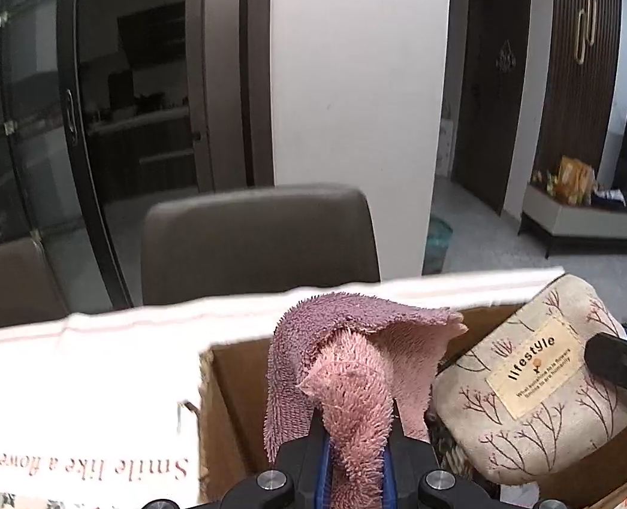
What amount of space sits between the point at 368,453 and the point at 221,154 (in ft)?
4.763

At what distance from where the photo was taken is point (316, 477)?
7.3 centimetres

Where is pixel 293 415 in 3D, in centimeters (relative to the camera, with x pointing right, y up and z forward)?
(-0.7, -4.7, 10.1)

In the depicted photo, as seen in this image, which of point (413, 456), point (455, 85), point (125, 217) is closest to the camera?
point (413, 456)

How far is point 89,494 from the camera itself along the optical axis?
244mm

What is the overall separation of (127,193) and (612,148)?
4.099m

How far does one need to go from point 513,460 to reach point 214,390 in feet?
0.509

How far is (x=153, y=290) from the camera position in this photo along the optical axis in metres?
0.549

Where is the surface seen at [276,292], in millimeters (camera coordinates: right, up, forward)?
(-58, -58, 569)

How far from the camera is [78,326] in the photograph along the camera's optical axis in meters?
0.467

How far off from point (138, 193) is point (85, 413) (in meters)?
3.203

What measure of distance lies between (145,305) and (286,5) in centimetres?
100.6

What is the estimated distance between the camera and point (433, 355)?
130 millimetres

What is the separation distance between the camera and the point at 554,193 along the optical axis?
1.981 metres

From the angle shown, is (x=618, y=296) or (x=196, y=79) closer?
(x=196, y=79)

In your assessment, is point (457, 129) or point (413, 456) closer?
point (413, 456)

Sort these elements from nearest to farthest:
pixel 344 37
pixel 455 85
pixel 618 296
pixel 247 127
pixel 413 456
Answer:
pixel 413 456, pixel 344 37, pixel 247 127, pixel 618 296, pixel 455 85

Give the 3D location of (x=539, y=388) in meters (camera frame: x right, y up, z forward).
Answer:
(0.098, -0.056, 0.131)

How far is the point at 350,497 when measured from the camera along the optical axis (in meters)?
0.085

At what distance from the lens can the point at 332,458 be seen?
0.286 ft

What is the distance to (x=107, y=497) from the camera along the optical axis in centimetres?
24.4

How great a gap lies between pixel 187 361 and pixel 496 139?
9.645ft

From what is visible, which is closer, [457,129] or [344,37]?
[344,37]
